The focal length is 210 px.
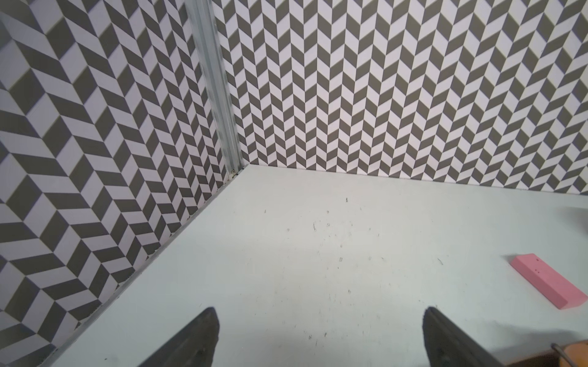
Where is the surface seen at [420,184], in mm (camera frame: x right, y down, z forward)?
(237, -28, 450)

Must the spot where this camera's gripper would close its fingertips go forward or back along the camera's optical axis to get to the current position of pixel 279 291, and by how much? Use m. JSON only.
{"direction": "forward", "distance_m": 0.143}

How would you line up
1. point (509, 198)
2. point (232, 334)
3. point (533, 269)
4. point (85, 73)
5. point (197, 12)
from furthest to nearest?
point (509, 198) → point (197, 12) → point (533, 269) → point (85, 73) → point (232, 334)

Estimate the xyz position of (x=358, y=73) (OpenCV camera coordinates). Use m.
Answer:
(0.086, -0.217, 0.382)

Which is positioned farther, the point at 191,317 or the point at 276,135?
the point at 276,135

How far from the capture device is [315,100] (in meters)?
0.42

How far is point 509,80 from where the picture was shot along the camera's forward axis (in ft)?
1.16

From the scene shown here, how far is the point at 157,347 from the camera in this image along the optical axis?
19.2 centimetres

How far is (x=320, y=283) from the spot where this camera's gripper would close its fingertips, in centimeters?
15.9

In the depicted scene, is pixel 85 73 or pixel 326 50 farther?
pixel 326 50

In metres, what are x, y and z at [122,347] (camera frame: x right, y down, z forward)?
(-0.182, 0.133, 0.194)

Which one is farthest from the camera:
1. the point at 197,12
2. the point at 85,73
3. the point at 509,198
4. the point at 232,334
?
the point at 509,198

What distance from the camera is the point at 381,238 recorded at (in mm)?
310

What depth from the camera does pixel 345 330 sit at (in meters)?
0.20

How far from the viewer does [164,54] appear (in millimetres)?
312

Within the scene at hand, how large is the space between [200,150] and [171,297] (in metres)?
0.26

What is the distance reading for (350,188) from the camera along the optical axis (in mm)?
429

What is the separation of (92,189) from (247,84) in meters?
0.30

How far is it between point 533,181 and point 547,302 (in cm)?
30.8

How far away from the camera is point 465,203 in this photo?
39.2 cm

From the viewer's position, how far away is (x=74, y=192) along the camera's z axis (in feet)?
0.74

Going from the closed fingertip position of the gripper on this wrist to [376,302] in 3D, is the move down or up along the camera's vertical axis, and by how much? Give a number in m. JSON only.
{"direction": "down", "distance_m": 0.059}

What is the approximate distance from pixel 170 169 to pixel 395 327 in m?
0.39

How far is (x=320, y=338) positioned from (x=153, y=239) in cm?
29.2

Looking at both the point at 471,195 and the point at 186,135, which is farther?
the point at 471,195

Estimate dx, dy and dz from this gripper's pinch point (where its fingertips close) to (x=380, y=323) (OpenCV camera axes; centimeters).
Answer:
(7.0, 7.0, 11.6)

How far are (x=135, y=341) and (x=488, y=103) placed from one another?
600mm
